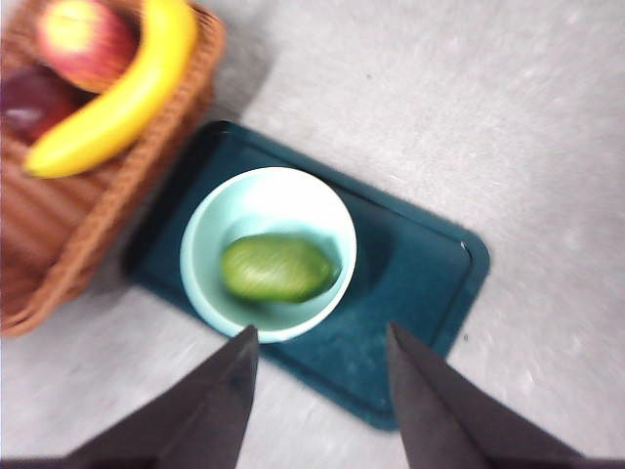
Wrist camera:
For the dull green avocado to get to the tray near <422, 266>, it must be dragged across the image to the right.
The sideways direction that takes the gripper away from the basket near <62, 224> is right.
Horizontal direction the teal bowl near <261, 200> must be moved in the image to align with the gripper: right.
